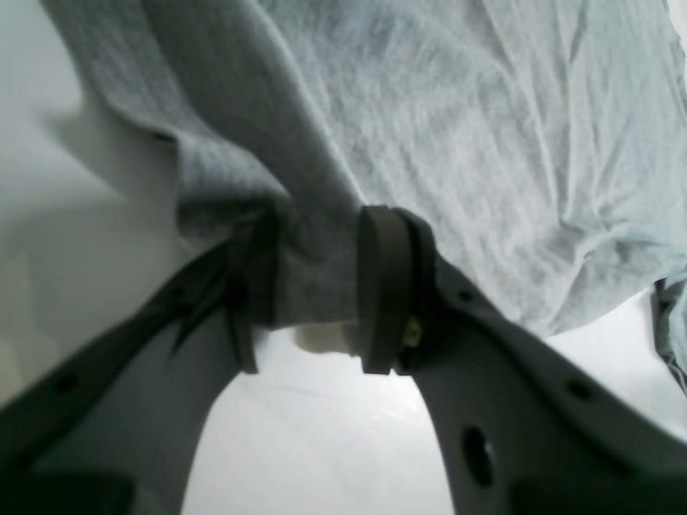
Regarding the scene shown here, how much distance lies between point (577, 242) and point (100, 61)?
0.256 meters

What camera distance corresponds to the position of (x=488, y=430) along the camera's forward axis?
71mm

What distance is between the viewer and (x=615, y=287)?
0.892 feet

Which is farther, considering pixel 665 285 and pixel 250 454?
pixel 665 285

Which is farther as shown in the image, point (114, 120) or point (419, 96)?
point (419, 96)

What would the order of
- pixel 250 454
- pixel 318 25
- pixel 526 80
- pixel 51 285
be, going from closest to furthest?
pixel 51 285 < pixel 250 454 < pixel 318 25 < pixel 526 80

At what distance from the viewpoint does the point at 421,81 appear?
0.176m

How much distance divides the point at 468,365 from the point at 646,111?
43.0 centimetres

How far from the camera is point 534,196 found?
0.228 m

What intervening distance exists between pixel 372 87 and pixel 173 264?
0.349ft

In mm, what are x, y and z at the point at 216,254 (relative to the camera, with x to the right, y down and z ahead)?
(-31, -1, 92)

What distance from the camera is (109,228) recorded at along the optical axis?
3.67 inches

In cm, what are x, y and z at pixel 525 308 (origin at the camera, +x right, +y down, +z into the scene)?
(9.1, 2.6, 20.0)

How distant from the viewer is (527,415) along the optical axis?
0.062 meters

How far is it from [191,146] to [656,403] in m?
0.390

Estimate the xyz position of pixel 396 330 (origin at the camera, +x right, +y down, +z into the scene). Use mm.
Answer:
(11, 16, 87)

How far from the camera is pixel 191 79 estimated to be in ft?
0.346

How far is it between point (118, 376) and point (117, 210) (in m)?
0.053

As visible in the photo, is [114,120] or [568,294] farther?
[568,294]

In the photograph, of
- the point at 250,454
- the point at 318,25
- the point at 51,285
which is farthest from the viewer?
the point at 318,25

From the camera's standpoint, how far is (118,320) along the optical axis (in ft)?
0.301

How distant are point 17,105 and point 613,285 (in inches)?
12.58

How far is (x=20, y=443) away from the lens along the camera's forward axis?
0.154 ft
